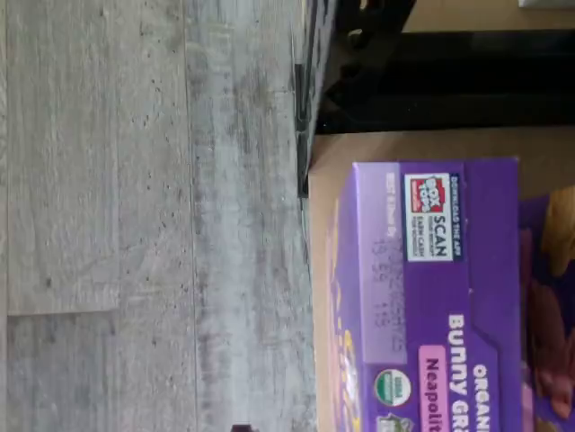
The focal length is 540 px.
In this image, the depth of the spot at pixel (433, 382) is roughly 0.148m.
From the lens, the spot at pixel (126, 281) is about 0.419m away.
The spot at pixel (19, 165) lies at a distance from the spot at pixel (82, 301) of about 0.117m.
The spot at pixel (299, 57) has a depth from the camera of 0.441m.
